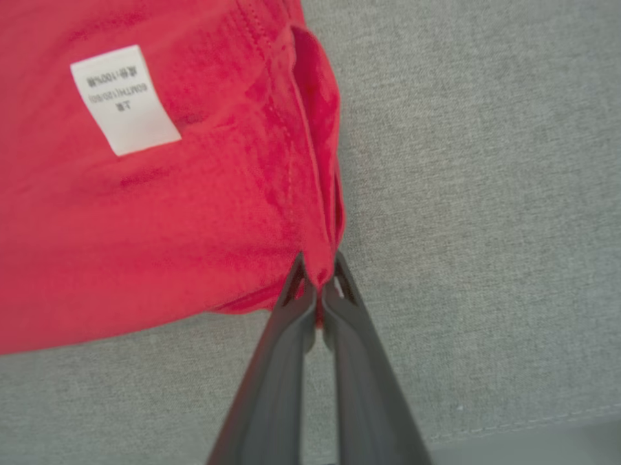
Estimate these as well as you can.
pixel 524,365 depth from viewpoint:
14 cm
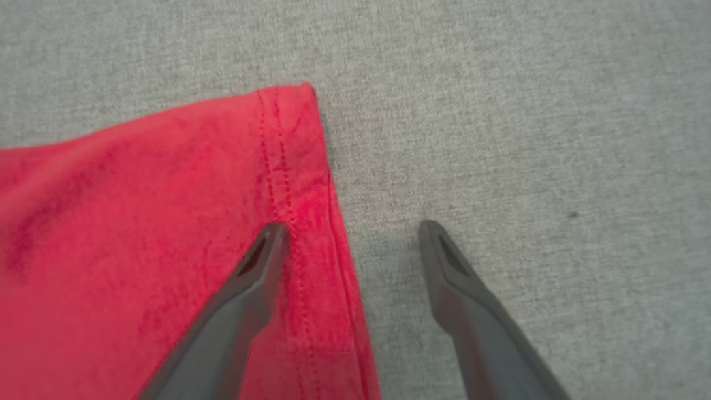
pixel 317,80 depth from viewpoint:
11 cm
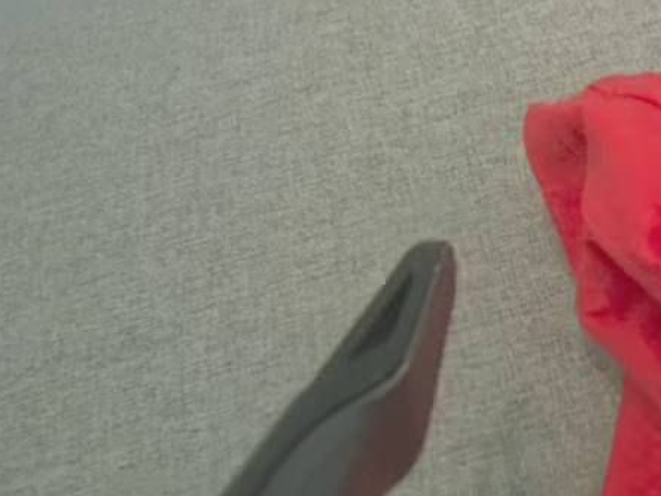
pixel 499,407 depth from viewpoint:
16 cm
